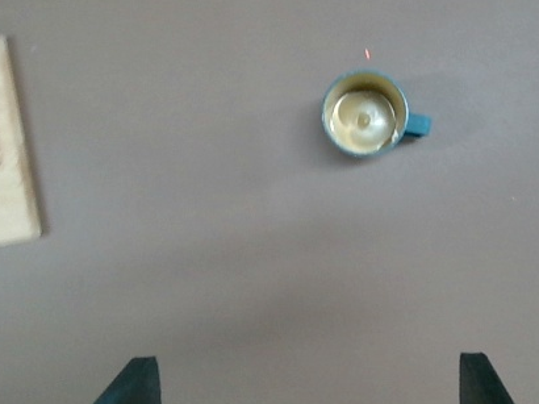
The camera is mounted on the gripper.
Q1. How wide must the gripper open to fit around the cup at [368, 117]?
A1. Approximately 9.2 centimetres.

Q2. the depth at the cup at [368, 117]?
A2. Approximately 57.2 centimetres.

